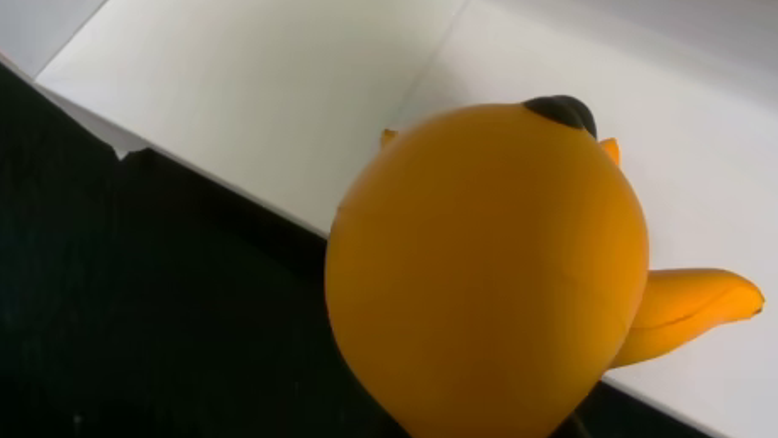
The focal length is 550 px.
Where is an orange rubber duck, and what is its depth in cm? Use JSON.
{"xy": [487, 289], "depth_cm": 7.0}
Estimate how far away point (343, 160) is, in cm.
23.6
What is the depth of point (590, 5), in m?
0.262
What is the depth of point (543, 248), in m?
0.072
